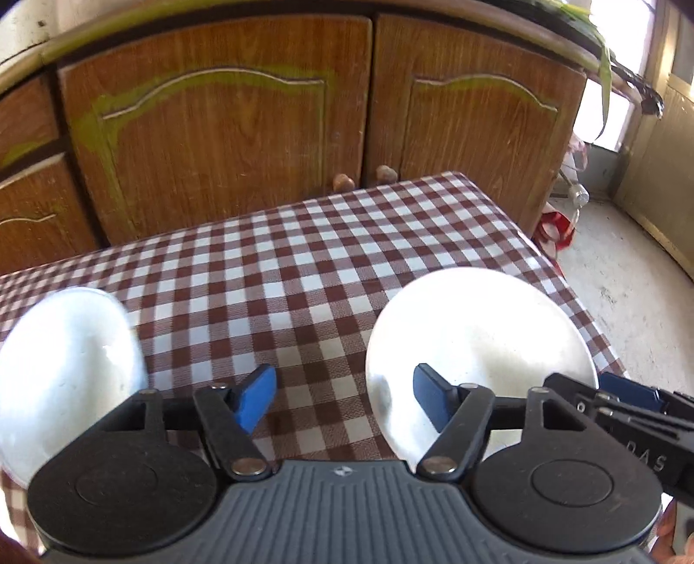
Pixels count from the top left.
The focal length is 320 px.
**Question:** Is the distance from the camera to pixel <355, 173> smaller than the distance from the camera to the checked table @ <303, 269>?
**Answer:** no

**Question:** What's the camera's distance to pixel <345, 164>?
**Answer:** 40.0 cm

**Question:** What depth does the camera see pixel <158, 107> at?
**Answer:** 28.0 cm

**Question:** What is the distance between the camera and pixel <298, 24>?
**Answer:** 25.5 cm

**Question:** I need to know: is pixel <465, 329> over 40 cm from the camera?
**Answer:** no

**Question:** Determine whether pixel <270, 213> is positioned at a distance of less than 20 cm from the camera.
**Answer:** no

